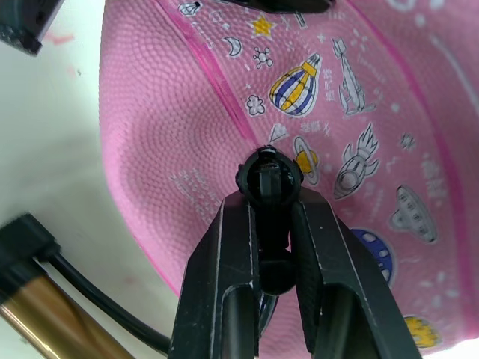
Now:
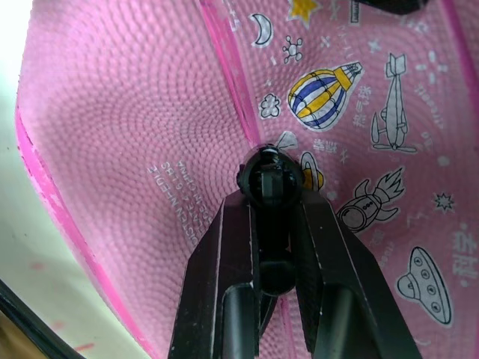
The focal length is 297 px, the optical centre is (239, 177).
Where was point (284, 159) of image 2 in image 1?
on the gripper
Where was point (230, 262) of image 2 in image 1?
on the gripper
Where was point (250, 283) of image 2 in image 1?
on the gripper
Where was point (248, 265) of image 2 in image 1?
on the gripper
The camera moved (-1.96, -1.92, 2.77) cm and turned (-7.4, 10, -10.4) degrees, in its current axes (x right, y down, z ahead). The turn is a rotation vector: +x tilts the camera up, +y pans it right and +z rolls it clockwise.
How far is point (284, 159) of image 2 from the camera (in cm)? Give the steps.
Same point in image 1: it moves with the camera, so can't triangulate
Estimated depth ≈ 8.6 cm
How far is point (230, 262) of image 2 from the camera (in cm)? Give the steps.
Same point in image 1: it moves with the camera, so can't triangulate
Estimated depth ≈ 6.3 cm
